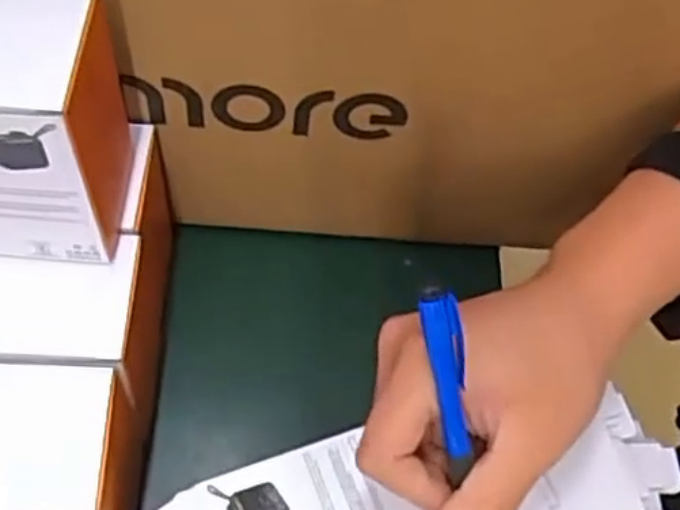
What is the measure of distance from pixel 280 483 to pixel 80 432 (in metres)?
0.09

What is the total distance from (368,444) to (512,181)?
0.654 feet

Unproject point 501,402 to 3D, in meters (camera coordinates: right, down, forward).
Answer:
(0.062, 0.056, 0.337)

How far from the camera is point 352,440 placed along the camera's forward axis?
15.41 inches

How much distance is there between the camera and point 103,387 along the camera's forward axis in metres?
0.36

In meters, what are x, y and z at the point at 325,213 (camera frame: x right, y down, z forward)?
(-0.009, -0.024, 0.501)

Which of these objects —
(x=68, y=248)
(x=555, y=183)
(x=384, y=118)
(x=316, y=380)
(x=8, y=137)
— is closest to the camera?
(x=8, y=137)

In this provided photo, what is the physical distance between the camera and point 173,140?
436 mm

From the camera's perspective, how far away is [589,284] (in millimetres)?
356

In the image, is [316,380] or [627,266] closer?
[627,266]

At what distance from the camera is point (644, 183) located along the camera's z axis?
373mm

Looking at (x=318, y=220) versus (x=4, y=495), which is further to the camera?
(x=318, y=220)

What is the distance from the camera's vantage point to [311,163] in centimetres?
45.3

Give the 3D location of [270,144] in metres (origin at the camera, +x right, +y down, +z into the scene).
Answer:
(-0.036, -0.057, 0.439)

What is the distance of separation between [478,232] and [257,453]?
0.23 meters

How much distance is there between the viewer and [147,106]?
414mm

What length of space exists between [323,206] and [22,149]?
0.710 feet

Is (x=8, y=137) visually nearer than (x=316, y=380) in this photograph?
Yes

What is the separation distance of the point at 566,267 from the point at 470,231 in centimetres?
14.9

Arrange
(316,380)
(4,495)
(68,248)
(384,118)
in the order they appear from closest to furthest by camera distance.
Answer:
(4,495)
(68,248)
(384,118)
(316,380)

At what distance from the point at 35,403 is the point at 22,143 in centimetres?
11.4

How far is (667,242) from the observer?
1.165 ft

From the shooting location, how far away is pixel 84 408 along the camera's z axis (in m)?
0.35
